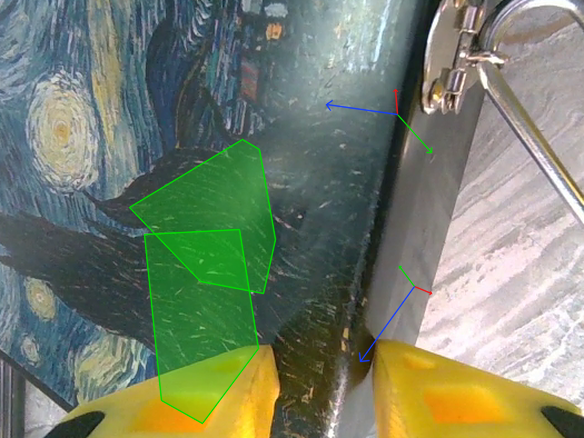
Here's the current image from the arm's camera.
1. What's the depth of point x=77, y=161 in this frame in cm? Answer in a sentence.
I'd estimate 11.7 cm.
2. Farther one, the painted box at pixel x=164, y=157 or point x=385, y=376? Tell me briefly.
Looks like the painted box at pixel x=164, y=157.
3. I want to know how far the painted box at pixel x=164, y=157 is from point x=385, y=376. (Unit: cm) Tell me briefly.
Around 6.4 cm.
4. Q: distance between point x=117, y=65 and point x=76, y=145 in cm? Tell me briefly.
About 2.7 cm, straight-line.
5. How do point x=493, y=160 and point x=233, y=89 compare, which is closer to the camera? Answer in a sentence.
It's point x=233, y=89.
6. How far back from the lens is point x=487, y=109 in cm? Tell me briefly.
13.6 cm from the camera.
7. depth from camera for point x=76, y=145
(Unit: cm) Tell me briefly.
Looks like 11.6 cm.
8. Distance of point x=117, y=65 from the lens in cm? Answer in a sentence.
The depth is 10.2 cm.
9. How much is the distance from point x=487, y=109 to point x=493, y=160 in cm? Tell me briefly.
Just about 1.7 cm.
